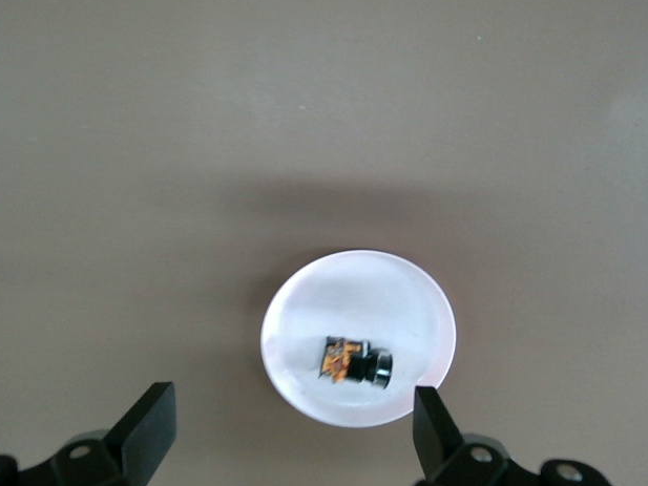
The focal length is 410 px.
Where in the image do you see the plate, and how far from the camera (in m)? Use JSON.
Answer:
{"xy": [333, 289], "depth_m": 0.394}

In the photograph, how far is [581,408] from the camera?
42.5 centimetres

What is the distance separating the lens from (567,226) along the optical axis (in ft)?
1.25

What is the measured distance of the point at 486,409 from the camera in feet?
1.39

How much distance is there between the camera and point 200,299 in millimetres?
396

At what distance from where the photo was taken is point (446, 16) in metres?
0.34

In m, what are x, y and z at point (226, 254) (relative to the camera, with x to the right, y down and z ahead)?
(-0.092, 0.011, 0.386)

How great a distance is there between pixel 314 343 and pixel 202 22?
1.012ft

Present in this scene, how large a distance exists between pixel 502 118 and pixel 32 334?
19.51 inches

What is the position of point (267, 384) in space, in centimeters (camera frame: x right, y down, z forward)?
(-5.8, 14.6, 41.7)

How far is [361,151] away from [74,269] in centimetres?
29.5

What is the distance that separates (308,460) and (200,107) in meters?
0.38

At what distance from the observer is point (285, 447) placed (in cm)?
43.4

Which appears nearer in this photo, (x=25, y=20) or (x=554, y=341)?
(x=25, y=20)

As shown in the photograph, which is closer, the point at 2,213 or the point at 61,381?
the point at 2,213

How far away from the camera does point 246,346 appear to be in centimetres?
40.8

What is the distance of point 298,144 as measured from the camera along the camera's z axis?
36.3 centimetres

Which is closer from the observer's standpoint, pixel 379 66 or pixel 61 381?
pixel 379 66
